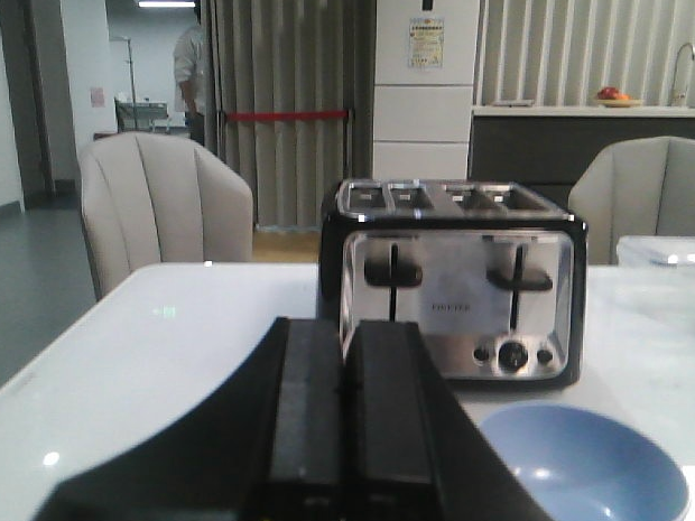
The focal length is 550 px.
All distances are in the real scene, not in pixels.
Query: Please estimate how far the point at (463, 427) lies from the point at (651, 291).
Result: About 30.8 inches, straight-line.
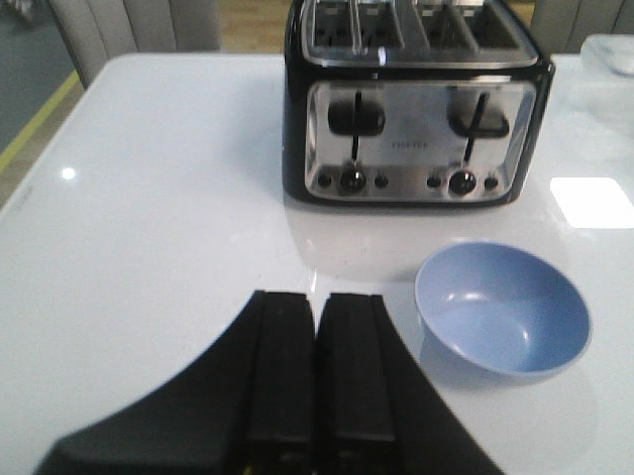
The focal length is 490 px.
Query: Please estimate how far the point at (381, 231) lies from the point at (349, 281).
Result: About 3.2 inches, straight-line.
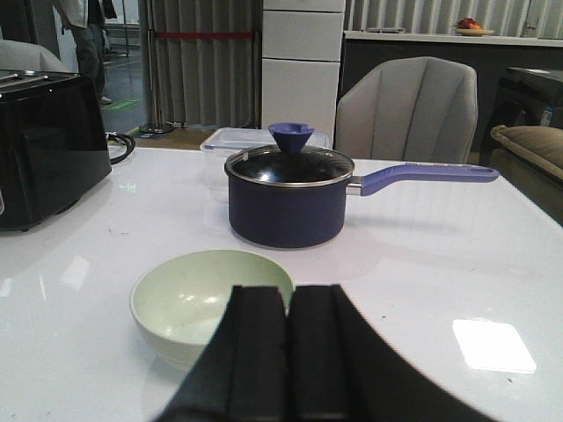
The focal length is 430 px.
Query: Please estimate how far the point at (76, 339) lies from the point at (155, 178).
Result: About 16.3 inches, straight-line.
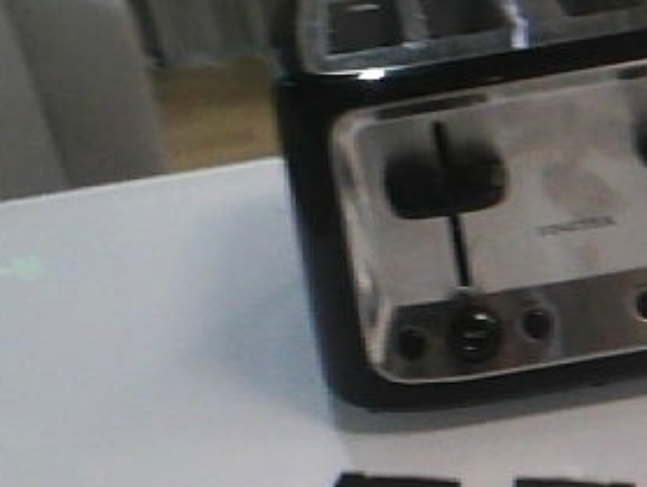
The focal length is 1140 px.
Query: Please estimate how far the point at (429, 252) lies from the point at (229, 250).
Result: About 11.6 inches, straight-line.
